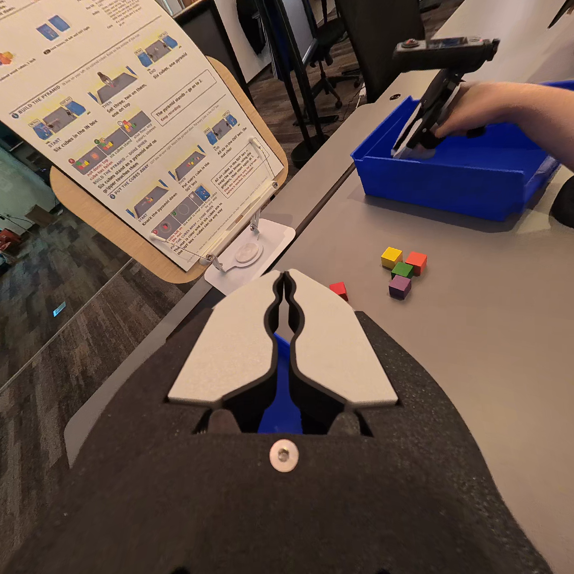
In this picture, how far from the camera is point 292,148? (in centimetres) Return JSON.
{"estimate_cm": 242}
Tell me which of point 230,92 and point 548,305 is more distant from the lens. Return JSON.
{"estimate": "point 230,92"}
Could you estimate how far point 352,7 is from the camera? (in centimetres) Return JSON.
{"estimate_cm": 92}
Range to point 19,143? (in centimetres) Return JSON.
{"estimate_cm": 440}
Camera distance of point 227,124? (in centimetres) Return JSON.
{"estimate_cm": 42}
